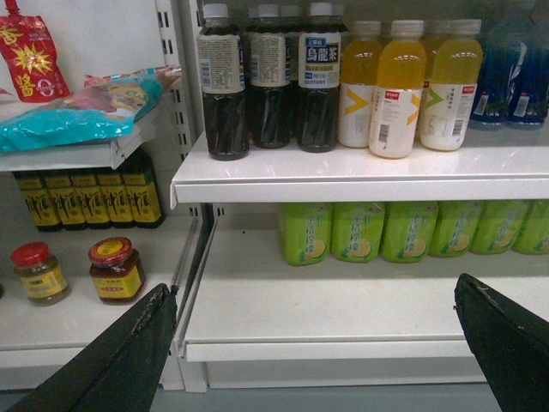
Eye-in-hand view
Query: Guess how far the spot at (518, 81) is from the lens. Tell me briefly.
Result: 62.7 cm.
Query: Tell me the distance from the camera to the spot at (154, 229). Tell me briefly.
Result: Around 85.5 cm.
Query: Find the depth of the spot at (198, 390). Answer in a sentence.
Result: Its depth is about 69.3 cm.
Query: The spot at (518, 81) to the spot at (30, 143), how far? Tell me briefly.
Result: Around 78.6 cm, point to point.
Query: Determine whether the spot at (63, 188) or the spot at (30, 143) is closer to the camera. Answer in a sentence.
Result: The spot at (30, 143) is closer.
